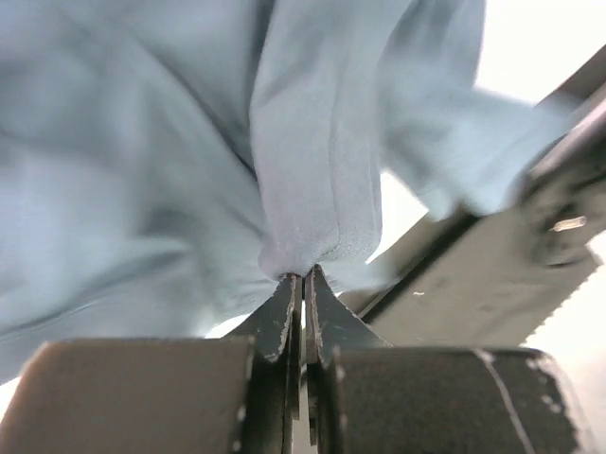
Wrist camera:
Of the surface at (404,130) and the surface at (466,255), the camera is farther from the surface at (466,255).
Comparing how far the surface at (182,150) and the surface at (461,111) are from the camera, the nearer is the surface at (182,150).
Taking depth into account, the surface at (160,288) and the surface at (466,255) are 223 mm apart.
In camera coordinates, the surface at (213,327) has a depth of 247 mm.
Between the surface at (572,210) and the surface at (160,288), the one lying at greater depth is the surface at (572,210).
